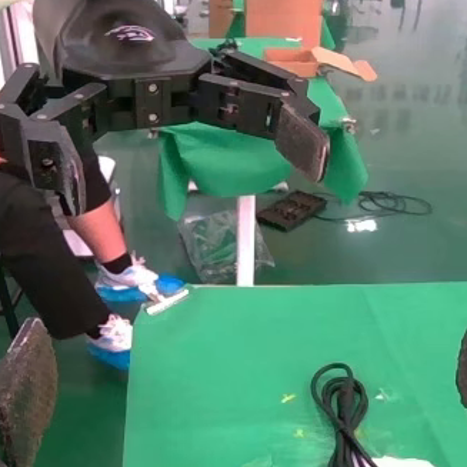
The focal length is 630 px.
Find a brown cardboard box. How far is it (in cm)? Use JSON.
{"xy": [283, 4], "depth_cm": 298.6}
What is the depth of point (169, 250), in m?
2.438
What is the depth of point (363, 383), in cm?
79.1
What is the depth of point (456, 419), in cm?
73.7
